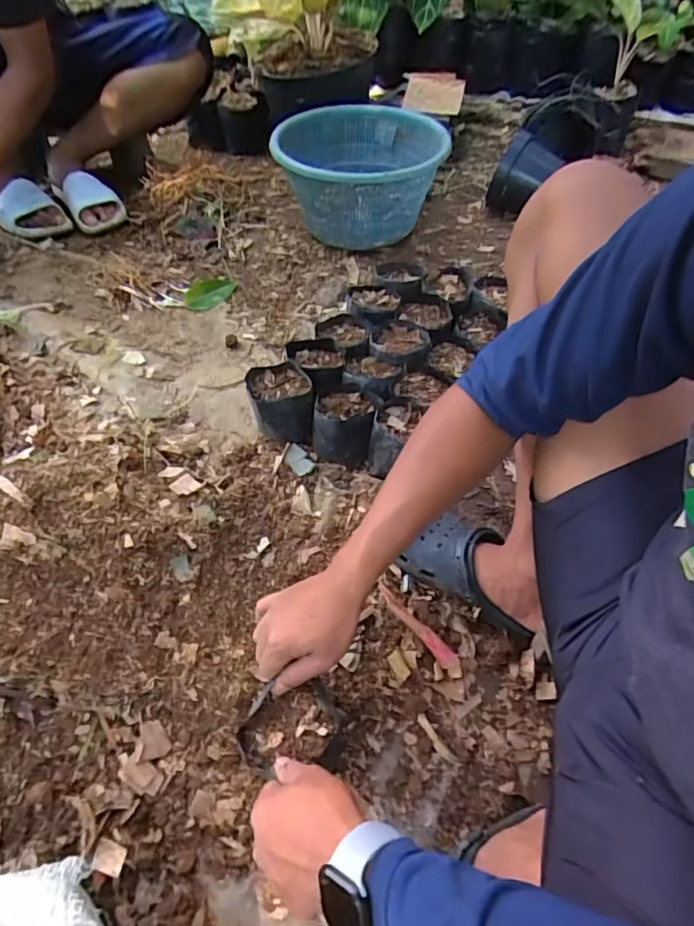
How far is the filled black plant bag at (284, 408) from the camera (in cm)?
81.3
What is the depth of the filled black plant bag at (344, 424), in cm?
79.5
